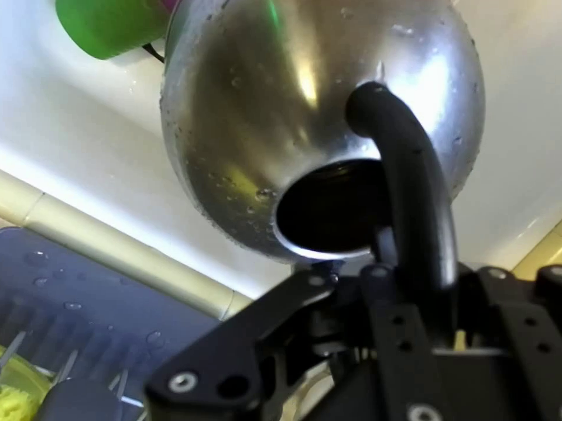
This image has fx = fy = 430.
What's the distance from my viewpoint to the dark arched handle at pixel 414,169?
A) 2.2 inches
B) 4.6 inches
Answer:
B)
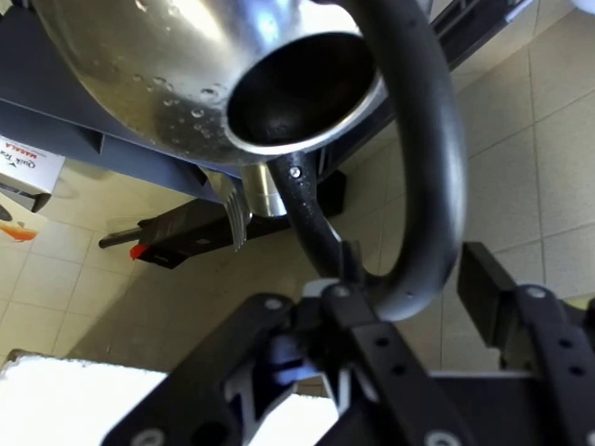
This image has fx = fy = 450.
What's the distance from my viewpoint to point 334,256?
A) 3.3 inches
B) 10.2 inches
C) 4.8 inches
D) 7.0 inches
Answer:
D)
